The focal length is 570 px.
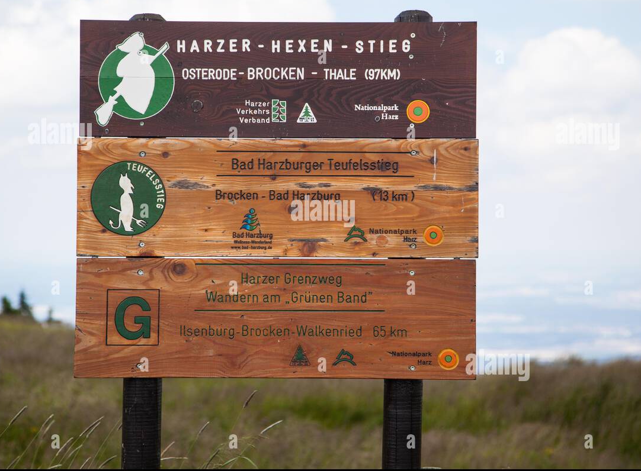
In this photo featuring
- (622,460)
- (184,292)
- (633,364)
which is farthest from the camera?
(633,364)

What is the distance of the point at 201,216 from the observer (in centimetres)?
418

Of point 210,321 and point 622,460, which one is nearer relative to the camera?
point 210,321

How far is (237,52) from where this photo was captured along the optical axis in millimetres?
4261

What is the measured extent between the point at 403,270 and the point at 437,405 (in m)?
5.65

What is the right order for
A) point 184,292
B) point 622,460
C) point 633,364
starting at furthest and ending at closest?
1. point 633,364
2. point 622,460
3. point 184,292

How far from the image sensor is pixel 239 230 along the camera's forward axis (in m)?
4.19

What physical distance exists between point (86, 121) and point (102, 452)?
3.64 m

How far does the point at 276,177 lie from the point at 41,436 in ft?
10.7

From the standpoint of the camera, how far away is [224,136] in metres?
4.24

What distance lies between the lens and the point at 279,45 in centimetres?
427

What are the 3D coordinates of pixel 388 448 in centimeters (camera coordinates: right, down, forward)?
(50, 157, 420)

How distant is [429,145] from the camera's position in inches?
166

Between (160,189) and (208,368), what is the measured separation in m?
1.34

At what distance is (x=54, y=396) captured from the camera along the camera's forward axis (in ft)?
28.5

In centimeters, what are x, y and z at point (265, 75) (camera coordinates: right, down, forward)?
(-41, -119, 426)

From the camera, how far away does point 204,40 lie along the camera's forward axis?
4.26m

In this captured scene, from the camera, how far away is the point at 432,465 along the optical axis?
7390 millimetres

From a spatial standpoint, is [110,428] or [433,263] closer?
[433,263]

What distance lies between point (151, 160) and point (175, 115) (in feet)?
1.24

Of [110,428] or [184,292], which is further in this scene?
[110,428]

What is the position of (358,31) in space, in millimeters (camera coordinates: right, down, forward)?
(285, -1518, 4278)
